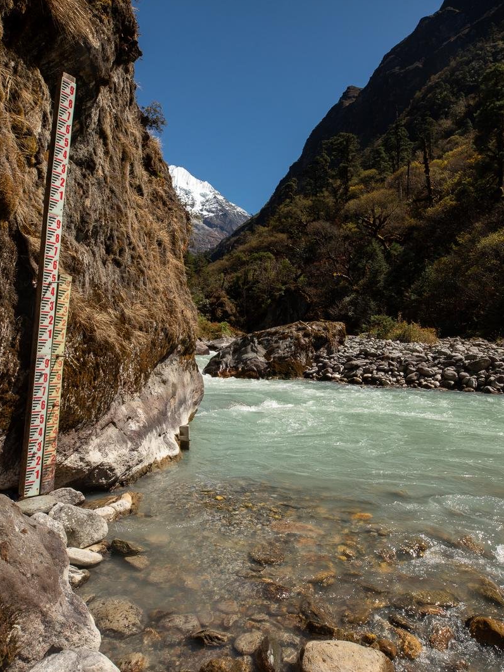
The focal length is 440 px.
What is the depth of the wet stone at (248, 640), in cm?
219.7
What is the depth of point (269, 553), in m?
3.041
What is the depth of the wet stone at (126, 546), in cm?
303.5
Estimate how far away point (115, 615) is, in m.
2.346
